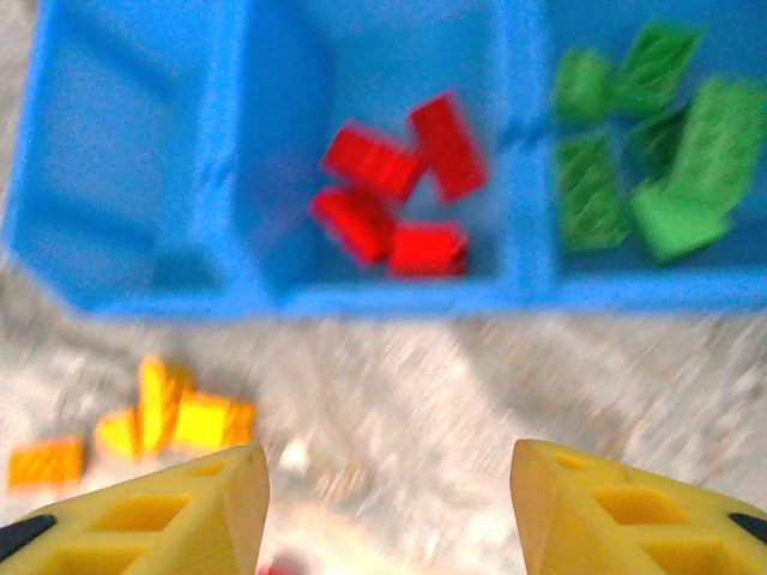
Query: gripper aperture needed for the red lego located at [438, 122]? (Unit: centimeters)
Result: That'd be about 3.2 cm.
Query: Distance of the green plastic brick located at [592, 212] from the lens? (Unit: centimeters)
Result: 26.7 cm or so.
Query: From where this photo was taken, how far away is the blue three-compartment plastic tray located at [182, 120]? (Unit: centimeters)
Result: It's 39.7 cm away.
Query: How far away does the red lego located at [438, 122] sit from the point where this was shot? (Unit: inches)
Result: Roughly 11.9 in from the viewpoint.
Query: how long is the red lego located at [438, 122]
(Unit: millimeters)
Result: That's around 66 mm.
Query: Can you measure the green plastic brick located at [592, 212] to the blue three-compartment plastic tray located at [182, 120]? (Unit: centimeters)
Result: Looks like 33.5 cm.
